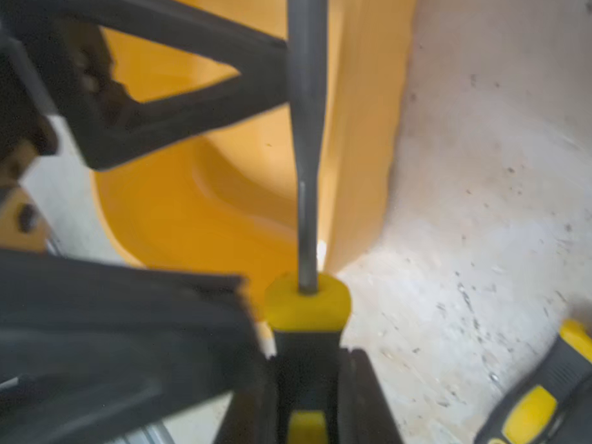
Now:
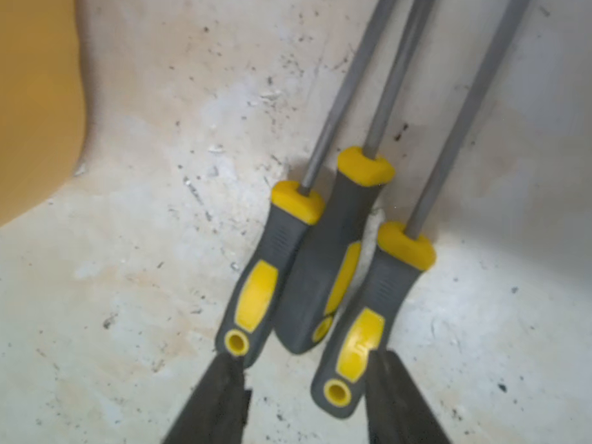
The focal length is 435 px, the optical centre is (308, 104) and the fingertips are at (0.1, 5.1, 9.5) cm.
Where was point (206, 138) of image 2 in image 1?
[490, 257]
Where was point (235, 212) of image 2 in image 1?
[505, 329]
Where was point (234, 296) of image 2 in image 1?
[501, 408]
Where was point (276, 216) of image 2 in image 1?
[562, 350]
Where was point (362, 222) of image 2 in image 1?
out of view
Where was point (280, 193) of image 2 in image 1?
[570, 331]
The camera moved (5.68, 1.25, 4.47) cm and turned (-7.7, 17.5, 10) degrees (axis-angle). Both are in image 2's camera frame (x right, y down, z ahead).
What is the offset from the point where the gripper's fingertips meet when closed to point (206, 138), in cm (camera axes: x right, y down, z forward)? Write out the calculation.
Match in image 1: (490, 257)
Lens distortion: small
Corrected for the turn = (490, 257) rotated by (7.7, -17.5, -10) degrees = (361, 166)
Disparity in x = 361 - 206 = 155 px
Pixels from centre = 361 - 308 = 53 px
Depth = (focal length * move right - pixels from centre * move ahead) / disparity = (435 * 5.68 - 53 * 4.47) / 155 = (2470.8 - 236.91) / 155 = 2233.89 / 155 = 14.4 cm
Right of the camera = (x - centre x) * depth / focal length = (206 - 308) * 14.4 / 435 = -3.4 cm
Down from the camera = (y - centre y) * depth / focal length = (138 - 104) * 14.4 / 435 = 1.1 cm
From the fingertips = (right, down, depth) - fingertips = (-3.4, 1.1, 14.4) - (0.1, 5.1, 9.5) = (-3.5, -4.0, 4.9) cm
Would closing now pinch that exact spot? no
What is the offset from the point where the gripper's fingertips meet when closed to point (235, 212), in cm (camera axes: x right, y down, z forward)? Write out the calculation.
Match in image 1: (505, 329)
Lens distortion: small
Corrected for the turn = (505, 329) rotated by (7.7, -17.5, -10) degrees = (381, 222)
Disparity in x = 381 - 235 = 146 px
Pixels from centre = 381 - 308 = 73 px
Depth = (focal length * move right - pixels from centre * move ahead) / disparity = (435 * 5.68 - 73 * 4.47) / 146 = (2470.8 - 326.31) / 146 = 2144.49 / 146 = 14.7 cm
Right of the camera ≈ -2.5 cm
Down from the camera ≈ 3.4 cm
From the fingertips = (right, down, depth) - fingertips = (-2.5, 3.4, 14.7) - (0.1, 5.1, 9.5) = (-2.6, -1.7, 5.2) cm
Would closing now pinch that exact spot? no
